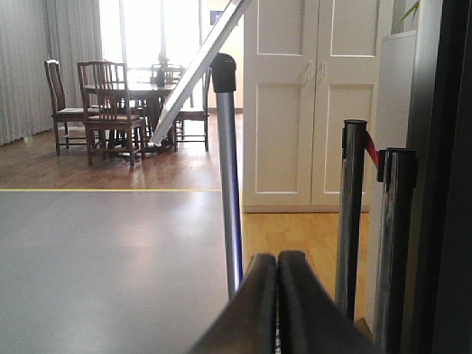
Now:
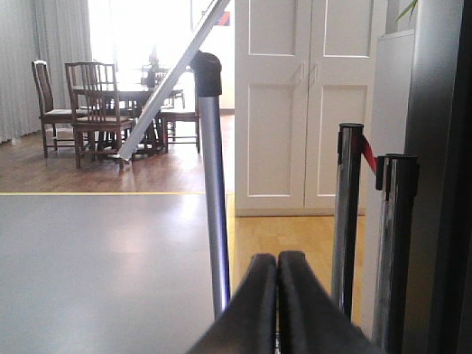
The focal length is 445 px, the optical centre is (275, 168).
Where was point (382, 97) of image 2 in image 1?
[386, 96]
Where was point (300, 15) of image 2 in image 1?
[307, 16]
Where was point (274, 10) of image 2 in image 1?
[282, 10]
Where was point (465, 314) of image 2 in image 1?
[443, 277]
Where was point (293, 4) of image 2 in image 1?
[301, 4]
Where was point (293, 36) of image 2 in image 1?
[301, 36]
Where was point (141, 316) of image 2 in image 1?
[152, 307]
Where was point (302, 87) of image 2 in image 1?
[309, 86]
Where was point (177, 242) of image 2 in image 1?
[186, 237]
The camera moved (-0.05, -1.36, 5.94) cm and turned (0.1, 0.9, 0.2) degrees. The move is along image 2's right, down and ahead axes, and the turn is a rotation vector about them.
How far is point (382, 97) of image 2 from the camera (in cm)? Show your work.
In image 1: (386, 96)
Lens distortion: small
Without the rotation = (386, 96) rotated by (-0.1, -0.9, -0.2) degrees = (378, 97)
Disparity in x = 378 - 382 = -4 px, too small to triangulate
Estimated depth: about 165.3 cm
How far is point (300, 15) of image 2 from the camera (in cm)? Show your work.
In image 1: (307, 16)
Lens distortion: small
Without the rotation = (307, 16) rotated by (-0.1, -0.9, -0.2) degrees = (299, 17)
Disparity in y = 17 - 15 = 2 px, too small to triangulate
Estimated depth: about 297.4 cm
